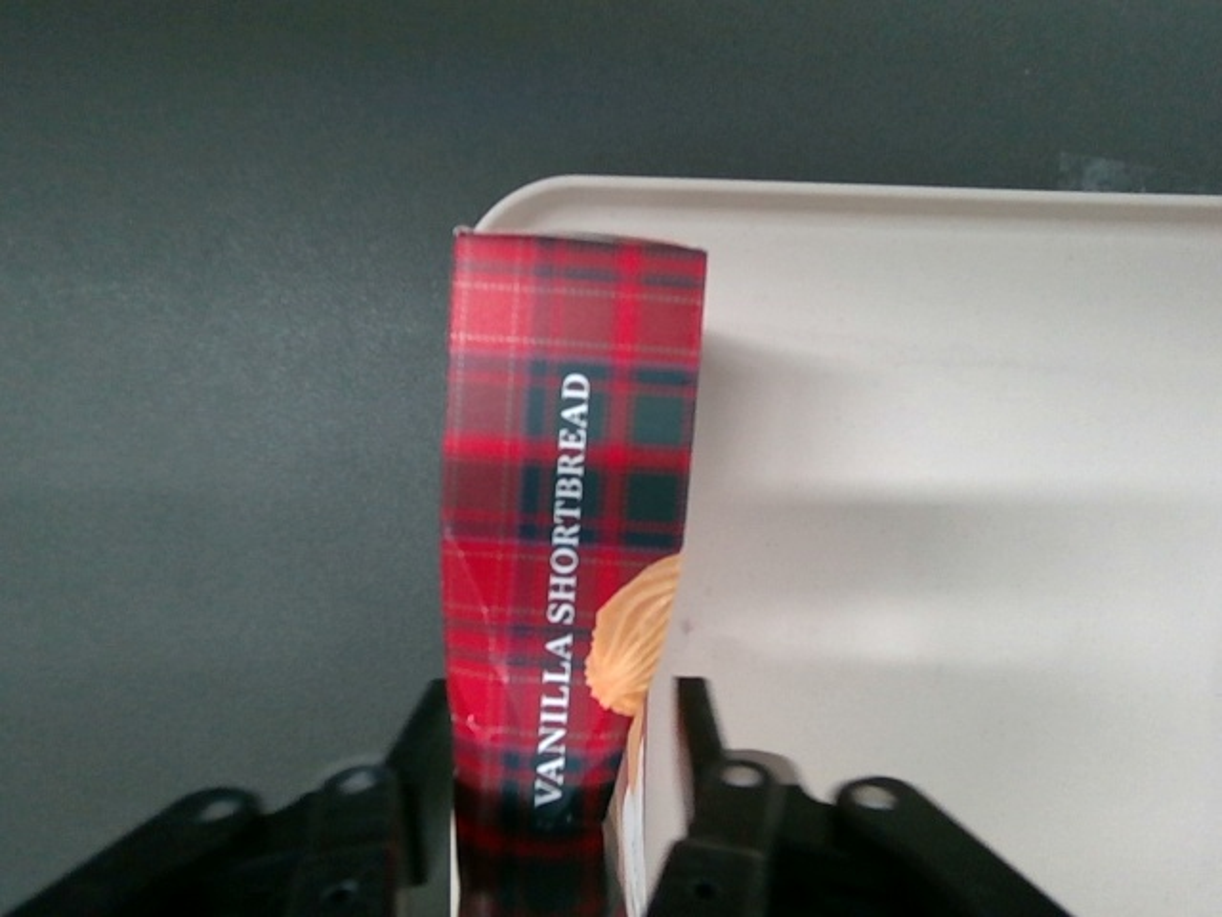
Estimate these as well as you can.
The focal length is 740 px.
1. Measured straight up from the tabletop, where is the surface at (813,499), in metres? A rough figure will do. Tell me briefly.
Measured up from the tabletop, the surface at (813,499) is at 0.00 m.
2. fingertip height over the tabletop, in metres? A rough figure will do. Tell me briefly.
The tool tip's height over the tabletop is 0.06 m.
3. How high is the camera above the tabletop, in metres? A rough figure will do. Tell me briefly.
The lens's height over the tabletop is 0.22 m.
